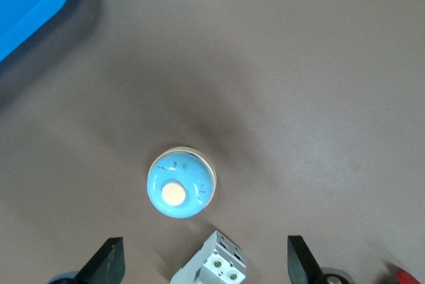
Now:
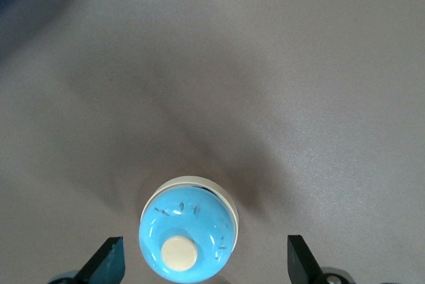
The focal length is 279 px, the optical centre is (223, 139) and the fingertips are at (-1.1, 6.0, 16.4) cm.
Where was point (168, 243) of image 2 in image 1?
[166, 187]
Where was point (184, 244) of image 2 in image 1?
[177, 188]
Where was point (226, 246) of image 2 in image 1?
[206, 191]
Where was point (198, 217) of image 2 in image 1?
[186, 171]
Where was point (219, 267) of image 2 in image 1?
[201, 206]
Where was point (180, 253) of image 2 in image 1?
[174, 194]
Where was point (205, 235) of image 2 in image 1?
[190, 182]
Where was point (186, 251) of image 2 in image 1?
[178, 192]
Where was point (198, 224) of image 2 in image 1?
[186, 176]
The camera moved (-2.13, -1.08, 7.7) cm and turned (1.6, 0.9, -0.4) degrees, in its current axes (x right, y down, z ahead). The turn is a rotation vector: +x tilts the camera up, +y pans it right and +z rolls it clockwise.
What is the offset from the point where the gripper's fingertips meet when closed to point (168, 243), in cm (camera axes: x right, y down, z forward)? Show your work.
Match in image 1: (166, 187)
Lens distortion: small
Without the rotation = (166, 187) rotated by (-1.6, -0.9, 0.4) degrees = (161, 195)
Parallax in y = 195 − 243 = -48 px
Pixels from centre = 195 − 139 = 56 px
Depth = (focal length × move down − pixels from centre × move ahead) / parallax = (279 × (-1.08) − 56 × 7.7) / (-48) = (-301.32 − 431.2) / (-48) = -732.52 / (-48) = 15.3 cm
Right of the camera = (x − centre x) × depth / focal length = (168 − 223) × 15.3 / 279 = -3.0 cm
Down from the camera = (y − centre y) × depth / focal length = (243 − 139) × 15.3 / 279 = 5.7 cm
Offset = (right, down, depth) − fingertips = (-3.0, 5.7, 15.3) − (-1.1, 6.0, 16.4) = (-1.9, -0.3, -1.1) cm
Would closing now pinch that exact spot? yes
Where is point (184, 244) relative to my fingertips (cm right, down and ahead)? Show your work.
Match in image 1: (177, 188)
Lens distortion: small
Without the rotation = (177, 188) rotated by (-1.6, -0.9, 0.4) degrees = (172, 196)
Parallax in y = 196 − 244 = -48 px
Pixels from centre = 196 − 139 = 57 px
Depth = (focal length × move down − pixels from centre × move ahead) / parallax = (279 × (-1.08) − 57 × 7.7) / (-48) = (-301.32 − 438.9) / (-48) = -740.22 / (-48) = 15.4 cm
Right of the camera = (x − centre x) × depth / focal length = (184 − 223) × 15.4 / 279 = -2.2 cm
Down from the camera = (y − centre y) × depth / focal length = (244 − 139) × 15.4 / 279 = 5.8 cm
Offset = (right, down, depth) − fingertips = (-2.2, 5.8, 15.4) − (-1.1, 6.0, 16.4) = (-1.1, -0.2, -1.0) cm
Would closing now pinch that exact spot? yes
